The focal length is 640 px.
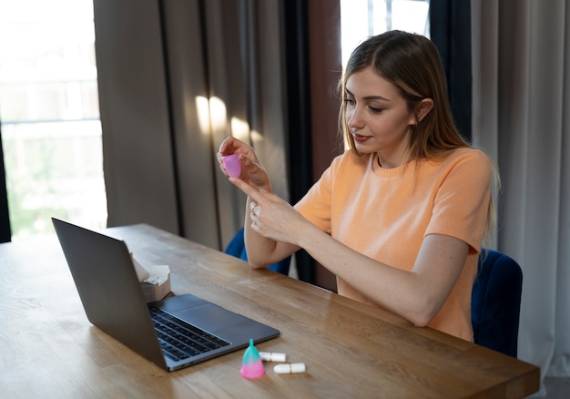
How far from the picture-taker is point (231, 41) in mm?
3041

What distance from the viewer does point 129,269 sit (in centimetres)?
103

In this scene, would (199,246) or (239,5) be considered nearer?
(199,246)

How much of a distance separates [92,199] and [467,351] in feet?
7.82

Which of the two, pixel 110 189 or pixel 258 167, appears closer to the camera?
pixel 258 167

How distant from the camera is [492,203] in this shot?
1.52 m

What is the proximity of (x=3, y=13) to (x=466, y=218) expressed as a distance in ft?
7.61

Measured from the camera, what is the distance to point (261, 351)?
1146mm

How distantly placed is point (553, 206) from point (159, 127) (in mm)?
1755

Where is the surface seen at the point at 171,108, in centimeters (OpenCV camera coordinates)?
(-53, -42, 296)

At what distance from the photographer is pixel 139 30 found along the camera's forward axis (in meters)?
2.82

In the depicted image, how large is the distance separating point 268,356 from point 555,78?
205cm

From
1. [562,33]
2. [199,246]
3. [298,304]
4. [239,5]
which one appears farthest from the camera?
[239,5]

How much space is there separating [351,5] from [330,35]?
18 centimetres

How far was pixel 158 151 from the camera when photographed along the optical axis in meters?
2.93

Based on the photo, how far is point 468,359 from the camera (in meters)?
1.07

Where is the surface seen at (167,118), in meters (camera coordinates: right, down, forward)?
(-0.54, -0.37, 2.91)

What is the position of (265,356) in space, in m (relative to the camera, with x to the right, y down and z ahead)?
(-0.03, 0.27, 1.09)

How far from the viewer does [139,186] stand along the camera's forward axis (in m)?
2.93

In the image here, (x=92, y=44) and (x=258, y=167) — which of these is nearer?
(x=258, y=167)

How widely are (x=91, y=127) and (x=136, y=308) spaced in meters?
2.16

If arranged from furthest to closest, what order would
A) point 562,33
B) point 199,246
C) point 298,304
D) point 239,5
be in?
1. point 239,5
2. point 562,33
3. point 199,246
4. point 298,304

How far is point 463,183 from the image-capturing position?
144 cm
